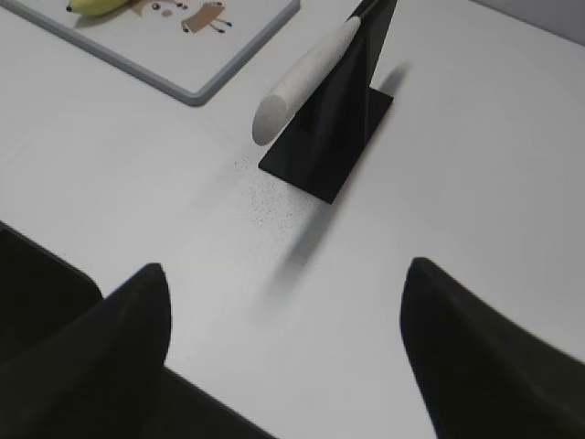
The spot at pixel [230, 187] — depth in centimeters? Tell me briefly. 40.6 cm from the camera.
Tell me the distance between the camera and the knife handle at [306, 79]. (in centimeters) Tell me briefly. The depth is 27.8 cm.
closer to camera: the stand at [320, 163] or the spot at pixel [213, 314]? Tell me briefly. The spot at pixel [213, 314] is closest.
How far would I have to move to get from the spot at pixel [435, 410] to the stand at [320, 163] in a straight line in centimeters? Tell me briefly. Looks like 33.2 cm.
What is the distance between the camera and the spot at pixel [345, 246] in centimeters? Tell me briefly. Estimated at 38.5 cm.
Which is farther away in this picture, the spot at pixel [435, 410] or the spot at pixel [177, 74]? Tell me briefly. The spot at pixel [177, 74] is more distant.
